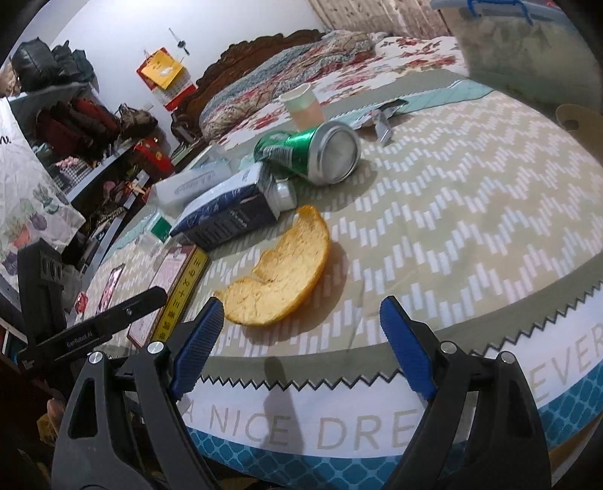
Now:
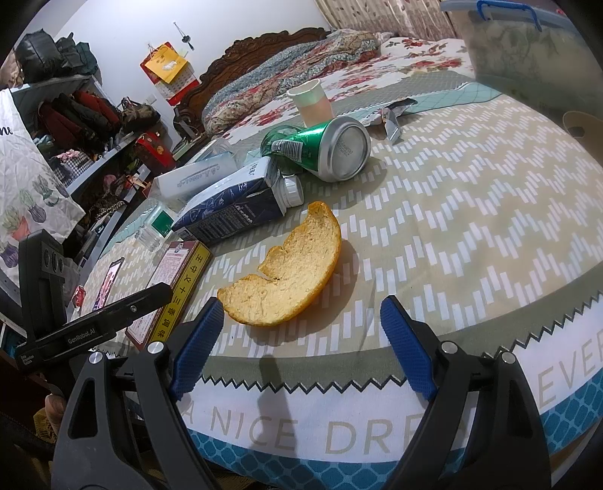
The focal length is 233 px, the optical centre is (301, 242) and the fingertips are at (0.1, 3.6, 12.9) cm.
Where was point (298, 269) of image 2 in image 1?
[291, 270]
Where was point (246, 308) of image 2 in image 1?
[240, 309]
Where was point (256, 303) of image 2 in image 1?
[250, 305]
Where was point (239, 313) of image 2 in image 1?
[234, 314]
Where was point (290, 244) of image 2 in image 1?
[282, 247]
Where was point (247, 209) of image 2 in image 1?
[241, 214]
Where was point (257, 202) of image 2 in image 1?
[250, 207]
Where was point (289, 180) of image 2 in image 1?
[281, 184]
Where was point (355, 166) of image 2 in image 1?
[345, 169]
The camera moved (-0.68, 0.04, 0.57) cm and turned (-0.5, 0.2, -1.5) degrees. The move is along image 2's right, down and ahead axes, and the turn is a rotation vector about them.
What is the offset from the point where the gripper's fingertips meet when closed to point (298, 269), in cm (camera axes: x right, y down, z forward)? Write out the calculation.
Same point in image 1: (291, 270)
Lens distortion: small
Corrected for the turn = (291, 270) rotated by (0.5, -0.2, 1.5) degrees = (289, 268)
Parallax in x = 289 - 298 = -9 px, too small to triangulate
Depth by eye: about 14.5 cm
Right of the camera = (x - centre x) * depth / focal length = (298 - 301) * 14.5 / 233 = -0.2 cm
Down from the camera = (y - centre y) * depth / focal length = (269 - 242) * 14.5 / 233 = 1.7 cm
From the fingertips = (right, down, depth) - fingertips = (-0.2, 1.7, 14.5) - (0.1, 3.6, 12.9) = (-0.3, -1.9, 1.6) cm
Is that point where the fingertips would close? no
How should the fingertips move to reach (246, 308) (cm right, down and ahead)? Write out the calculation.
Same point in image 1: (240, 309)
Lens distortion: small
Corrected for the turn = (240, 309) rotated by (0.5, -0.2, 1.5) degrees = (238, 305)
Parallax in x = 238 - 246 = -8 px, too small to triangulate
Depth by eye: about 14.0 cm
Right of the camera: about -3.5 cm
Down from the camera: about 4.2 cm
From the fingertips = (right, down, depth) - fingertips = (-3.5, 4.2, 14.0) - (0.1, 3.6, 12.9) = (-3.6, 0.6, 1.1) cm
Is that point where the fingertips would close? maybe
